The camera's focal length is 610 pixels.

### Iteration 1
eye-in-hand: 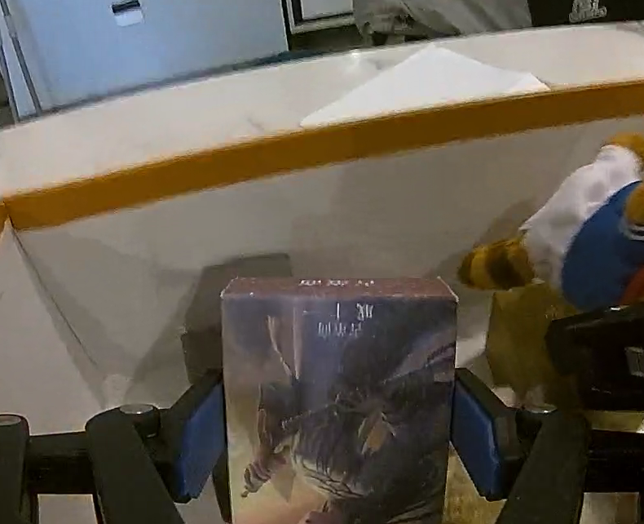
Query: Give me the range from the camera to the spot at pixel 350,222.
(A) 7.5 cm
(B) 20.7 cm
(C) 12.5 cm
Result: B
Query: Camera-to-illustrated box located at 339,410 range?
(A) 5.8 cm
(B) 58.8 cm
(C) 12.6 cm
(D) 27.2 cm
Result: C
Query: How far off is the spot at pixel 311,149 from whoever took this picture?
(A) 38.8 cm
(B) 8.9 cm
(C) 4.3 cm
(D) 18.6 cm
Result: D

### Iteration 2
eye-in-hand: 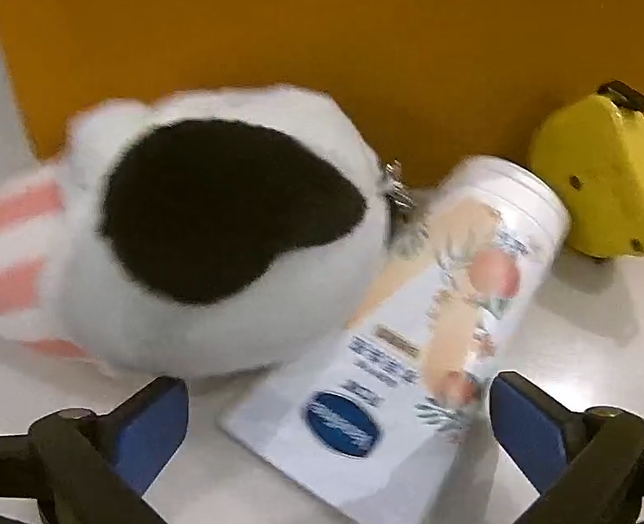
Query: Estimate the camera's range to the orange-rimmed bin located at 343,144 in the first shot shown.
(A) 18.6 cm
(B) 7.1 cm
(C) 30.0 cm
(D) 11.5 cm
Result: A
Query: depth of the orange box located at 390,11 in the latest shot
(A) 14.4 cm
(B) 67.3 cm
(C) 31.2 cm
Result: A
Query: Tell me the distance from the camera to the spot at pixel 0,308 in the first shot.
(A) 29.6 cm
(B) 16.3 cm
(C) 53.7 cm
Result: B
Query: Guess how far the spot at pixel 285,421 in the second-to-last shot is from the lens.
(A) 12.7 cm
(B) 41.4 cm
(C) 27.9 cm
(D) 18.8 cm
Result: A
